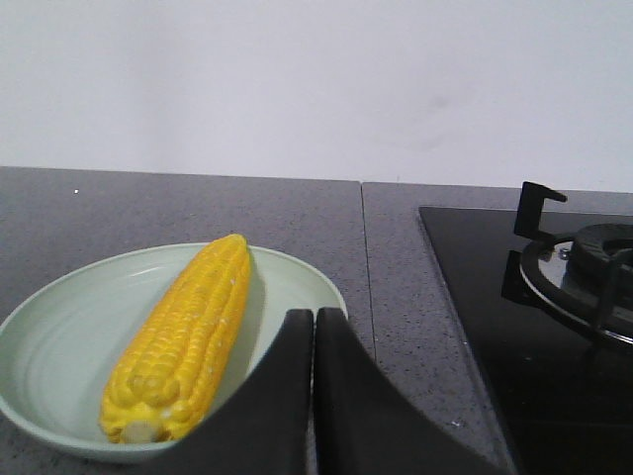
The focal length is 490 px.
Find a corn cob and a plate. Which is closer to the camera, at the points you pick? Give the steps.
Corn cob: pixel (161, 388), depth ≈ 21.7 cm
Plate: pixel (64, 338), depth ≈ 29.5 cm
Compare the depths: 21.7 < 29.5
Closer to the camera: corn cob
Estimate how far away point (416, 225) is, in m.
0.51
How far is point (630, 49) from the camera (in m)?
0.56
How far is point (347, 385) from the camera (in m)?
0.08
